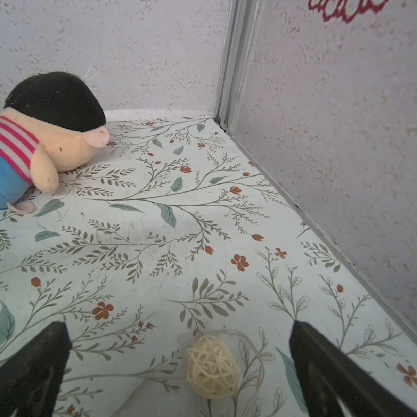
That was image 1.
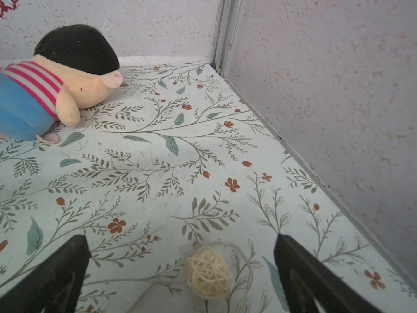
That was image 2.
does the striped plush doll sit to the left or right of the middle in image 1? left
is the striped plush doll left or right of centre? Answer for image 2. left
